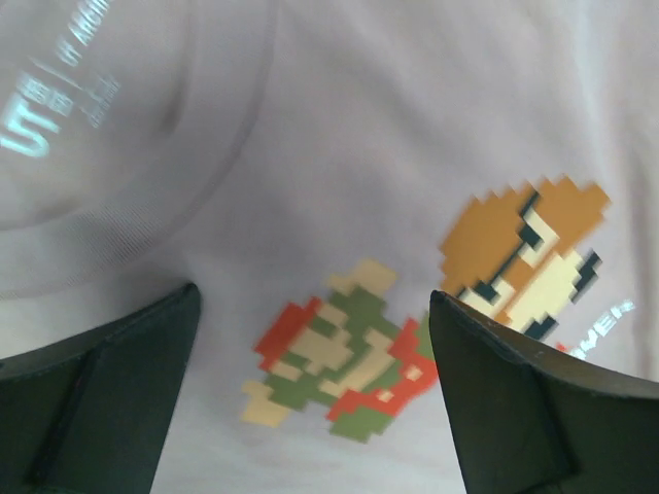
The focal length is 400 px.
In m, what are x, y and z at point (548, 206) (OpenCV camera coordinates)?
(0.106, -0.021, 0.192)

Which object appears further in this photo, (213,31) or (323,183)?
(323,183)

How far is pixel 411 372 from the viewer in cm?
21.0

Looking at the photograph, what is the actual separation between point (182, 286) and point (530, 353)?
11.4 cm

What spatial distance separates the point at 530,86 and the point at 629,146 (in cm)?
7.4

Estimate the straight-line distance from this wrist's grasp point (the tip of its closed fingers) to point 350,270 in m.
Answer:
0.03

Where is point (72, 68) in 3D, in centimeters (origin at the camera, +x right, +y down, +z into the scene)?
(-7.1, -5.1, 11.1)

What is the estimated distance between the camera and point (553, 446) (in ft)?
0.22

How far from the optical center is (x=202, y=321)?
0.519 ft

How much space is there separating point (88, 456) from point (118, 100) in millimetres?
95

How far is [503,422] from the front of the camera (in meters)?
0.09

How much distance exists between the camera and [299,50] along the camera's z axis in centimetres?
12.8

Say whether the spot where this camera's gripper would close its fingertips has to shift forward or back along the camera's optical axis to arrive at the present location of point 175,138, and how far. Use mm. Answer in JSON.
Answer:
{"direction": "back", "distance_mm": 22}

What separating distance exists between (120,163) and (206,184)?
27mm

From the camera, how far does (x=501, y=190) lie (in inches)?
7.06

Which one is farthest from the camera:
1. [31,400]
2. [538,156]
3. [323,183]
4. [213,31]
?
[538,156]

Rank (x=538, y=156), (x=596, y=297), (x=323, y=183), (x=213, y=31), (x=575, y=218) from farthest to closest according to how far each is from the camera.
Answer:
(x=596, y=297), (x=575, y=218), (x=538, y=156), (x=323, y=183), (x=213, y=31)

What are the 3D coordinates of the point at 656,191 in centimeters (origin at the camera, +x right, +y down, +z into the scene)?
(17.7, -3.1, 21.4)

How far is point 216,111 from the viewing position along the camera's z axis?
12.8cm

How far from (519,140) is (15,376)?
183 mm

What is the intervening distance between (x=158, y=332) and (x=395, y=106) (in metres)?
0.11

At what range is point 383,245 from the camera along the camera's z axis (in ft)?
0.56

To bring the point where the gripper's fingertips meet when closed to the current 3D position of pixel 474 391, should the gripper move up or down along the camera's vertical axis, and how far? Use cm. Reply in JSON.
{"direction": "down", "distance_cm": 1.9}

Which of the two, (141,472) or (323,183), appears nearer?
(141,472)

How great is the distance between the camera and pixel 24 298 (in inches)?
5.22

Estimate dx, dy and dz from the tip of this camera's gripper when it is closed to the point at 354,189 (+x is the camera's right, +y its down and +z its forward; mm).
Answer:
(16, -41, 6)

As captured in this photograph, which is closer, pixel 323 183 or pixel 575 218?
pixel 323 183
